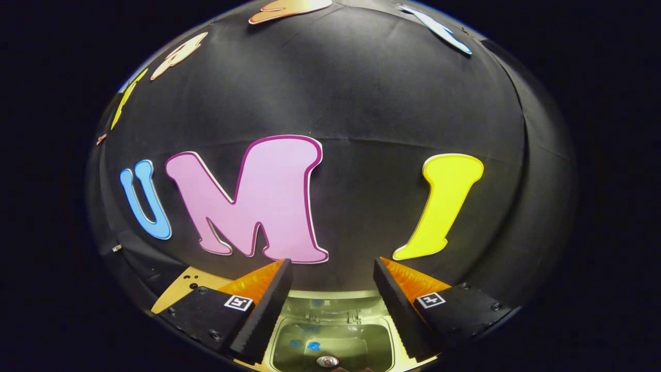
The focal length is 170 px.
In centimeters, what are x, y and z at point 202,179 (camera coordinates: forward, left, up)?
(24.4, 24.0, 2.7)

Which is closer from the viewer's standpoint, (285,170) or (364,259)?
(285,170)

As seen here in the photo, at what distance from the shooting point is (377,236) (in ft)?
1.006

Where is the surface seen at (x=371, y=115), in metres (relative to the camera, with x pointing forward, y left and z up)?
(0.208, -0.059, 0.122)

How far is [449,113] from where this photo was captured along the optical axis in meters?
0.195

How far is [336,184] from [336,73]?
19.5 cm

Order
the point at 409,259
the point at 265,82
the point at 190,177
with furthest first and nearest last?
1. the point at 409,259
2. the point at 190,177
3. the point at 265,82

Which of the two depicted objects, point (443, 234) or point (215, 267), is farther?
point (215, 267)

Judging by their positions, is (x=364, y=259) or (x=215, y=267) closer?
(x=364, y=259)

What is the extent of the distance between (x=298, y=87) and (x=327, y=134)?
0.094 m

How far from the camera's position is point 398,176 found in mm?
248

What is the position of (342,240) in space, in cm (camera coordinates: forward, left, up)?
(31.0, -2.4, -10.8)

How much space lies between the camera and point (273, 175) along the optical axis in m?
0.245

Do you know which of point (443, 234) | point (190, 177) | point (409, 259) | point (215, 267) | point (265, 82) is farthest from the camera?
point (215, 267)

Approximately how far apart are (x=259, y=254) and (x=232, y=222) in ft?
0.360

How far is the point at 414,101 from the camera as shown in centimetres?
19.2

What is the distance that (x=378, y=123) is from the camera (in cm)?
21.2

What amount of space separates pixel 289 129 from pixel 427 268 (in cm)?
52.5

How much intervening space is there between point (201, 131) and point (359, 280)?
0.534m

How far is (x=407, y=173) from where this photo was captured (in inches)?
9.64

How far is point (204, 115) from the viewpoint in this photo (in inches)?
7.75

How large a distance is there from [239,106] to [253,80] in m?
0.053

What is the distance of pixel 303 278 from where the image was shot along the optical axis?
0.384 metres
